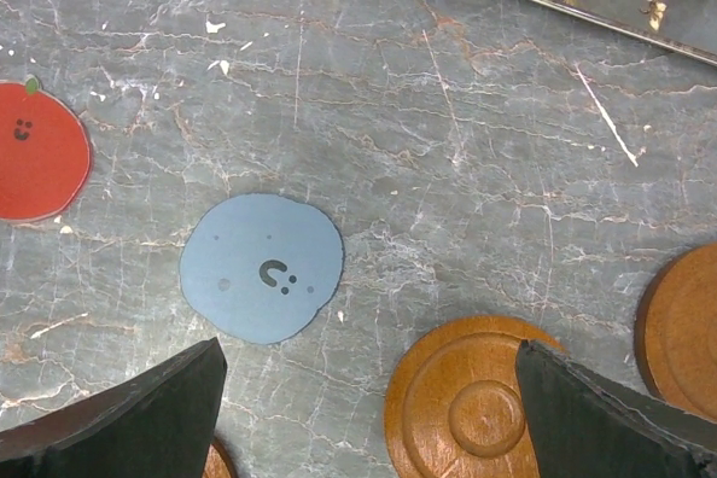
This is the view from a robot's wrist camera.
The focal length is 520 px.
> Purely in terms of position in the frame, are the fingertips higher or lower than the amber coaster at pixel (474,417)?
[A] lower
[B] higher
[B] higher
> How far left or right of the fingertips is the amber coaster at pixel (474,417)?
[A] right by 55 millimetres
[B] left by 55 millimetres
[A] right by 55 millimetres
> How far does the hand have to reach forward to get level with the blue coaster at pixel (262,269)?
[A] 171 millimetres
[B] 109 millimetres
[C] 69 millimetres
[B] 109 millimetres
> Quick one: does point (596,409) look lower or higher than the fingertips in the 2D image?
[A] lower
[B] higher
[A] lower
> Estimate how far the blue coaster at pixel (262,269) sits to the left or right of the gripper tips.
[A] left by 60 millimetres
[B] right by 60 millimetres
[A] left by 60 millimetres
